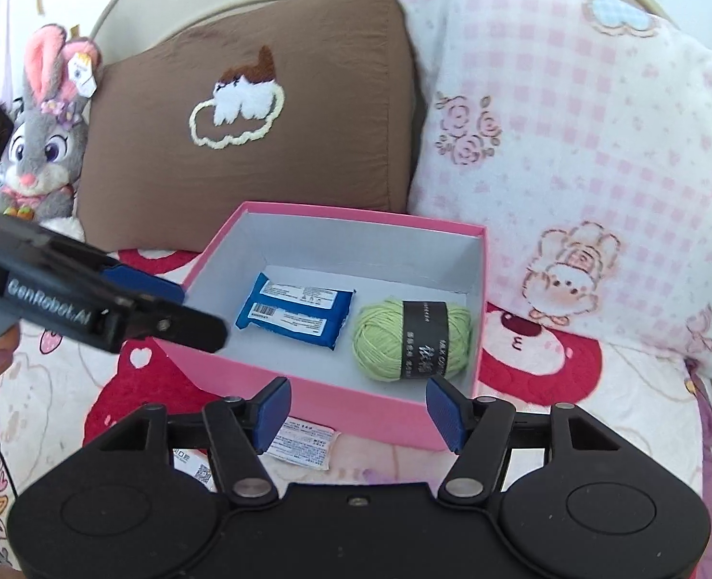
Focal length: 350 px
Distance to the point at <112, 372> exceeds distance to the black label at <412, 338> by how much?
6.9 centimetres
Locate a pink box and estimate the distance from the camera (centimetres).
<361, 401>, 25.2 centimetres
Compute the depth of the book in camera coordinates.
I don't see a book.
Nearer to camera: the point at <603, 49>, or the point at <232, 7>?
the point at <603, 49>
